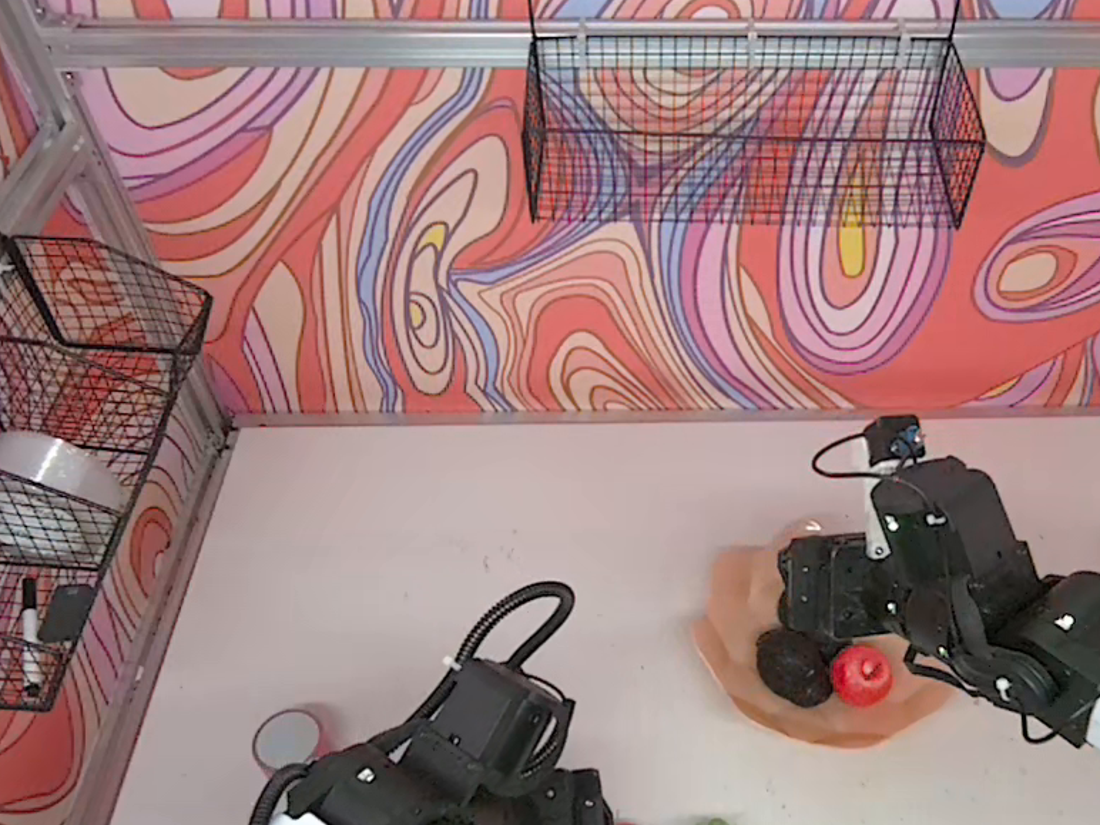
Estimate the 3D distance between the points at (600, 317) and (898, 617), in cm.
63.0
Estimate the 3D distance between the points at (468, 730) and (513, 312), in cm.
66.2
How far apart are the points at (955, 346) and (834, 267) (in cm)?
19.1
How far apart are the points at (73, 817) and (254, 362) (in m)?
0.522
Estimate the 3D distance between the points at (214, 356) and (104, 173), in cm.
25.0
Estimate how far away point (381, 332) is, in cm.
119.0
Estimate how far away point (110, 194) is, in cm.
101.0
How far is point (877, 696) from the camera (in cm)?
94.8
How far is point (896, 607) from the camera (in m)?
0.660
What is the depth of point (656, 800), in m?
0.969
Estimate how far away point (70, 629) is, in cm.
74.2
